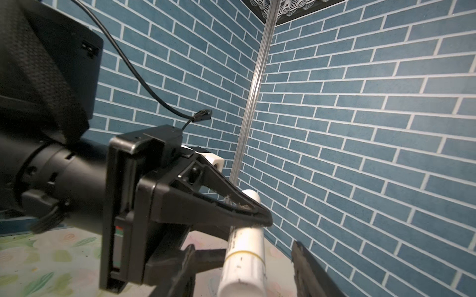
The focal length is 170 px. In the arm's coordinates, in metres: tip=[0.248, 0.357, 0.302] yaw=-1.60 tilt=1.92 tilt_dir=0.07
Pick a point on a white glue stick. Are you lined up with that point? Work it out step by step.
White glue stick: pixel (243, 274)
Where the gripper would land if it went straight down: (239, 252)
Offset right in the picture ≈ 0.002 m
Offset up in the picture ≈ -0.011 m
Picture right, in the arm's axes = (cos(yaw), sin(yaw)) = (cos(-1.60), sin(-1.60)) = (-0.029, -1.000)
Picture up, in the arm's axes = (-sin(yaw), cos(yaw)) = (1.000, -0.029)
Move = offset right × picture right + offset up × picture up = 0.002 × (-0.029, -1.000) + (-0.011) × (1.000, -0.029) = (-0.011, -0.002) m
Goal = tip + move = (0.248, 0.357) + (-0.011, -0.002) = (0.237, 0.355) m
Distance to move = √((-0.011)² + (-0.002)²) = 0.011 m
Lined up (within 0.02 m)? 0.011 < 0.02, so yes
